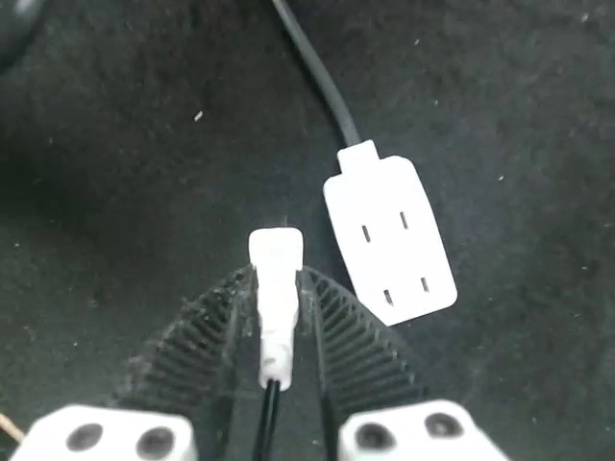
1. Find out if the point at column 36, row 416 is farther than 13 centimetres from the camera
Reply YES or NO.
YES
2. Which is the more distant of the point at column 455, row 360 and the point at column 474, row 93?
Checking the point at column 455, row 360 against the point at column 474, row 93, the farther from the camera turns out to be the point at column 455, row 360.
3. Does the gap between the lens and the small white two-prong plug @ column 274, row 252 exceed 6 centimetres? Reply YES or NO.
YES
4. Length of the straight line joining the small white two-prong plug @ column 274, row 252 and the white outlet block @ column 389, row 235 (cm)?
The distance of the small white two-prong plug @ column 274, row 252 from the white outlet block @ column 389, row 235 is about 3.5 centimetres.
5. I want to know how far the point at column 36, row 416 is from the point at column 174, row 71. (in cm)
A string stretched from the point at column 36, row 416 to the point at column 174, row 71 would measure 13.7 centimetres.
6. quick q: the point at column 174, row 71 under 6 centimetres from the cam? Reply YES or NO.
NO
